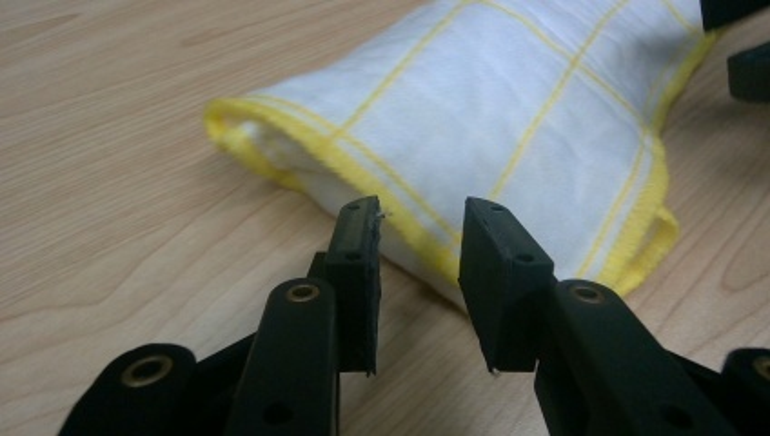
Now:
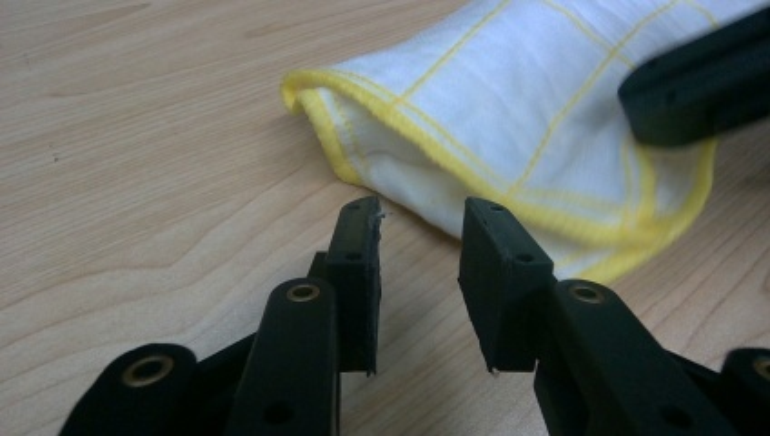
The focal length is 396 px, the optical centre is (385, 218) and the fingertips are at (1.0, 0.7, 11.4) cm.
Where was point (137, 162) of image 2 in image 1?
[64, 190]
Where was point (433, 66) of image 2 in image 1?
[377, 88]
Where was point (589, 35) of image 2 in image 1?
[548, 43]
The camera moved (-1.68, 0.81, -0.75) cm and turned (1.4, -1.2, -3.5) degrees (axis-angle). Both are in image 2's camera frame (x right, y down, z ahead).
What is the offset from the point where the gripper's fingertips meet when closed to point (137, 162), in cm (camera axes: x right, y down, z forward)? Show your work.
Same point in image 1: (64, 190)
Lens distortion: small
Corrected for the turn = (64, 190) rotated by (-1.4, 1.2, 3.5) degrees = (80, 181)
Parallax in x = 80 - 137 = -57 px
Pixels from centre = 80 - 385 = -305 px
Depth = (focal length · move right - pixels from centre · move ahead) / parallax = (396 · (-1.68) - (-305) · (-0.75)) / (-57) = (-665.28 - 228.75) / (-57) = -894.03 / (-57) = 15.7 cm
Right of the camera = (x - centre x) · depth / focal length = (137 - 385) · 15.7 / 396 = -9.8 cm
Down from the camera = (y - centre y) · depth / focal length = (162 - 218) · 15.7 / 396 = -2.2 cm
From the fingertips = (right, down, depth) - fingertips = (-9.8, -2.2, 15.7) - (1.0, 0.7, 11.4) = (-10.8, -2.9, 4.3) cm
Would the fingertips close on that exact spot? no
